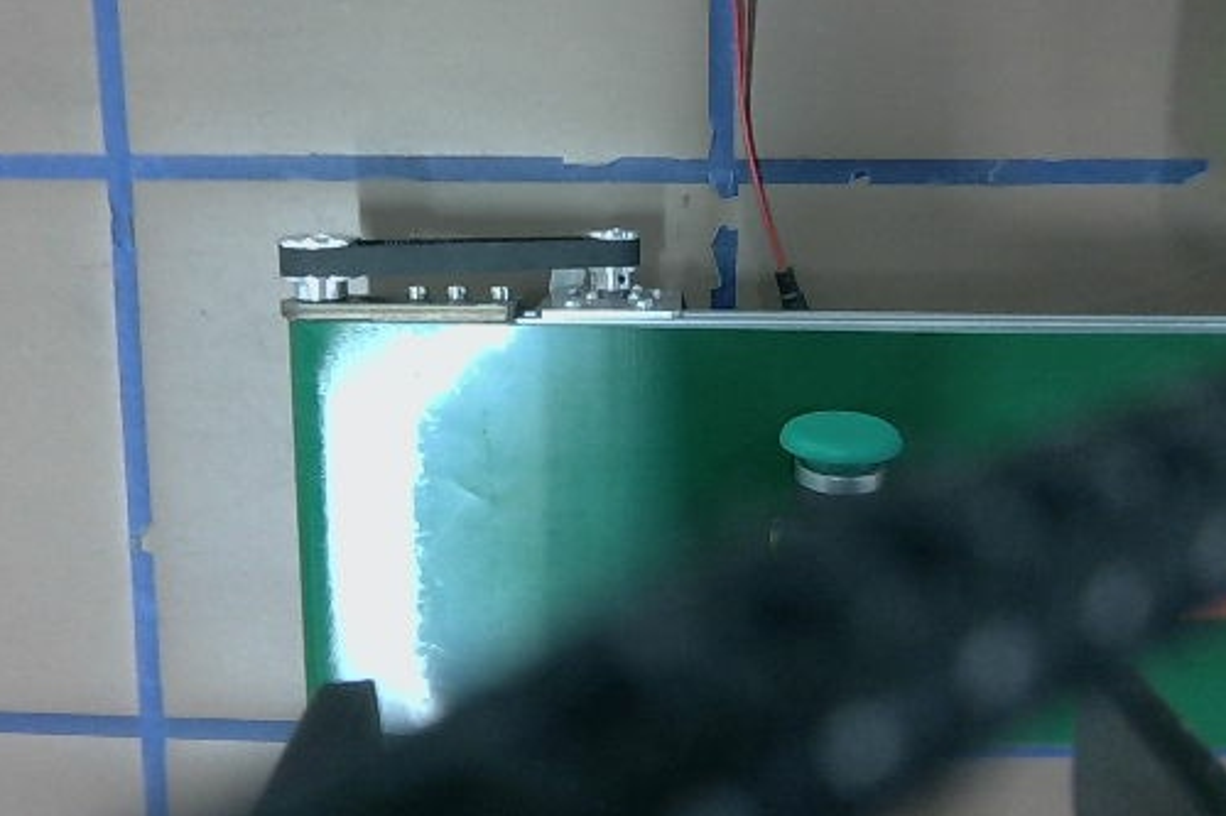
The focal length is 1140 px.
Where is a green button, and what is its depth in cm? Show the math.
Position in the image: (830, 439)
Edges: (783, 443), (903, 443)
Apparent size = 903 - 783 = 120 px
True size: about 3.9 cm
Distance from the camera = focal length * true size / apparent size = 1140 * 3.9 / 120 = 37.0 cm
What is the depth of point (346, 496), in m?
0.391
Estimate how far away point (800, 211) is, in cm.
44.4
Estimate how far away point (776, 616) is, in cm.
16.0
